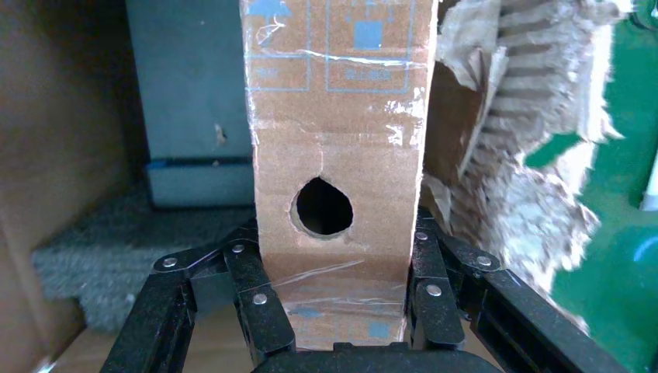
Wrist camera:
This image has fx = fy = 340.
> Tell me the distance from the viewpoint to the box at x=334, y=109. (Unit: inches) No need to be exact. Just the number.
4
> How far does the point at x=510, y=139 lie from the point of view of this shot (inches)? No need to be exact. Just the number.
4
